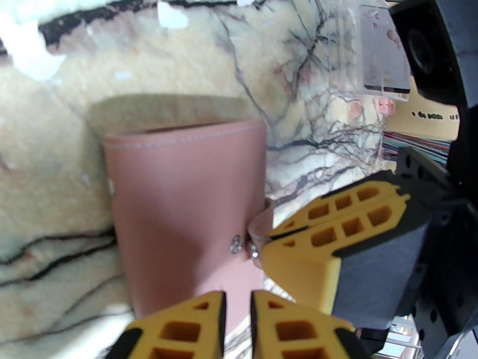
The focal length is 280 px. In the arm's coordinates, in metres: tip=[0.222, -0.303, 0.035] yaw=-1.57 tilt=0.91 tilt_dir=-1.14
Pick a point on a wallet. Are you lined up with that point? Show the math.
Wallet: at (189, 201)
Going straight down, the gripper lands at: (205, 282)
Offset right in the image ~ -0.007 m
Offset up in the image ~ 0.034 m
Image right, in the arm's axes = (cos(yaw), sin(yaw)) = (cos(-1.57), sin(-1.57)) = (0.001, -1.000)
Image up, in the arm's axes = (-sin(yaw), cos(yaw)) = (1.000, 0.001)
Move = offset right * image right + offset up * image up = -0.007 * (0.001, -1.000) + 0.034 * (1.000, 0.001) = (0.034, 0.007) m
Goal = tip + move = (0.222, -0.303) + (0.034, 0.007) = (0.256, -0.296) m
Length of the move = sqrt(0.034**2 + 0.007**2) = 0.035 m
Lined up (within 0.02 m)? 0.035 >= 0.02, so no
